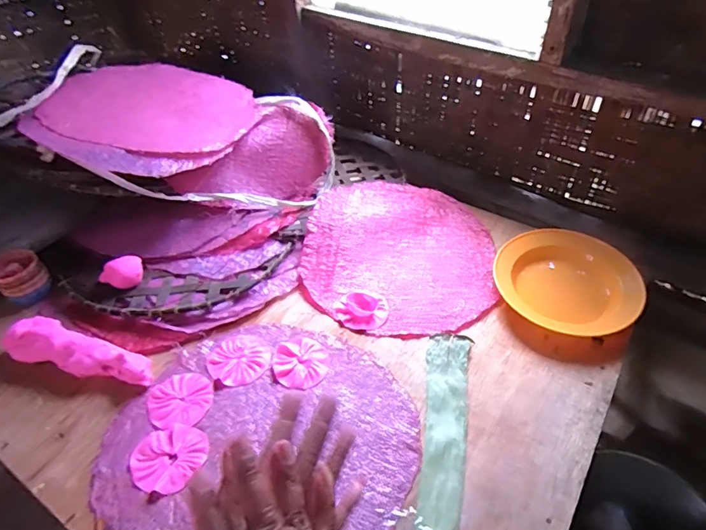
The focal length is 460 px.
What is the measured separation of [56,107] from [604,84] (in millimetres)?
880

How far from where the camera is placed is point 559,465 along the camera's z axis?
0.514m

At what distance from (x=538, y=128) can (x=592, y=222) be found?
0.733ft

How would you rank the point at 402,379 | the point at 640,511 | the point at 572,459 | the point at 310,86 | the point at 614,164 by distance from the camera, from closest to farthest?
the point at 572,459, the point at 402,379, the point at 640,511, the point at 614,164, the point at 310,86

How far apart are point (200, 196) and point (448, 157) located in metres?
0.572

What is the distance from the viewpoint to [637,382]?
0.883 m

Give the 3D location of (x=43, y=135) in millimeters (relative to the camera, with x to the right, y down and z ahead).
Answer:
(-468, -198, 746)

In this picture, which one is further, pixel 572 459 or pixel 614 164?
pixel 614 164

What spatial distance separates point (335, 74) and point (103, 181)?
0.624 meters

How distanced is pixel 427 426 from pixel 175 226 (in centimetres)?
52.5

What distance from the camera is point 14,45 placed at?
137.7cm

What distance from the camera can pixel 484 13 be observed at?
3.704 ft

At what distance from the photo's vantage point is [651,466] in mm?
715

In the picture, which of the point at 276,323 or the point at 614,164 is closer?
the point at 276,323

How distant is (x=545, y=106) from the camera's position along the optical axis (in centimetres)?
83.6

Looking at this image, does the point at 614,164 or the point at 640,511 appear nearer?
the point at 640,511

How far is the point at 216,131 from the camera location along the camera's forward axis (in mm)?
825

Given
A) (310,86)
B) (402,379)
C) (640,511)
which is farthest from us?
(310,86)

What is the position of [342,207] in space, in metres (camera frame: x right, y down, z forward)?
(-0.016, -0.101, 0.814)

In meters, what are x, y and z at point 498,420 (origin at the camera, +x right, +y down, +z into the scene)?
(0.184, 0.195, 0.562)

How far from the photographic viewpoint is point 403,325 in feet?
2.235

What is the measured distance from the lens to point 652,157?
0.772 m

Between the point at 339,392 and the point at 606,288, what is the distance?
0.434 metres
